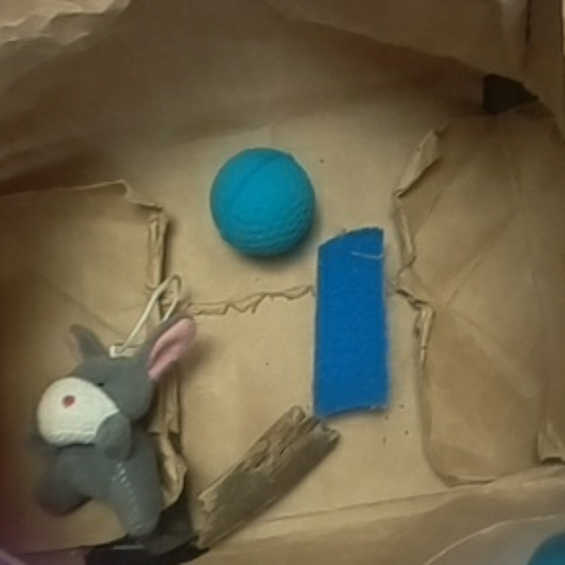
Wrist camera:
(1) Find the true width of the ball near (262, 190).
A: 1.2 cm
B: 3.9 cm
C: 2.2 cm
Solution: B: 3.9 cm
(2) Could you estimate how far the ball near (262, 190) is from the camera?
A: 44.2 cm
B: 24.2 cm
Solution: B: 24.2 cm
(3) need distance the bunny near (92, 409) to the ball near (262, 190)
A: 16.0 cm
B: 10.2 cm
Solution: B: 10.2 cm
